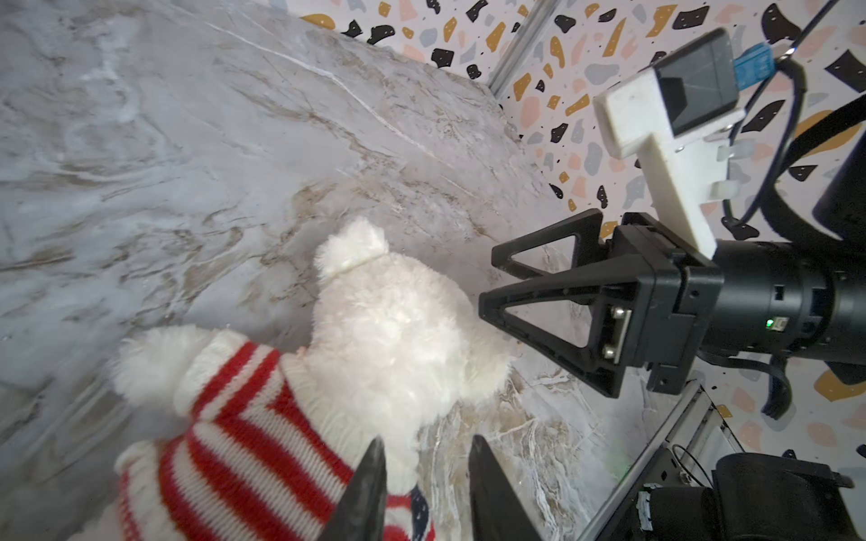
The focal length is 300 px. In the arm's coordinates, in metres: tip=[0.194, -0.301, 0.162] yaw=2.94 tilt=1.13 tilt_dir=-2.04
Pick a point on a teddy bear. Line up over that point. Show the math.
Teddy bear: pixel (287, 415)
Spot straight below the gripper: (313, 486)
Offset right in the image: about -0.034 m
Offset up in the image: about 0.024 m
Image right, in the arm's axes = (cos(yaw), sin(yaw)) = (cos(2.94), sin(2.94)) = (-0.980, 0.200)
Image up, in the arm's axes = (-sin(yaw), cos(yaw)) = (-0.200, -0.980)
Move = offset right * image right + offset up * image up = -0.034 * (-0.980, 0.200) + 0.024 * (-0.200, -0.980) = (0.029, -0.030) m
New position = tip + move = (0.194, -0.301) + (0.029, -0.030) = (0.223, -0.331) m
Distance to move = sqrt(0.029^2 + (-0.030)^2) = 0.042 m
Already lined up (within 0.02 m)? 0.042 >= 0.02, so no
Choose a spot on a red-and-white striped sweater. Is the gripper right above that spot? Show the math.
Red-and-white striped sweater: pixel (248, 478)
Spot straight below the gripper: (313, 486)
Offset right in the image: about -0.045 m
Offset up in the image: about -0.001 m
Image right, in the arm's axes = (cos(yaw), sin(yaw)) = (cos(2.94), sin(2.94)) = (-0.980, 0.200)
Image up, in the arm's axes = (-sin(yaw), cos(yaw)) = (-0.200, -0.980)
Move = offset right * image right + offset up * image up = -0.045 * (-0.980, 0.200) + (-0.001) * (-0.200, -0.980) = (0.044, -0.008) m
New position = tip + move = (0.194, -0.301) + (0.044, -0.008) = (0.238, -0.309) m
Distance to move = sqrt(0.044^2 + (-0.008)^2) = 0.045 m
Lined up (within 0.02 m)? 0.045 >= 0.02, so no
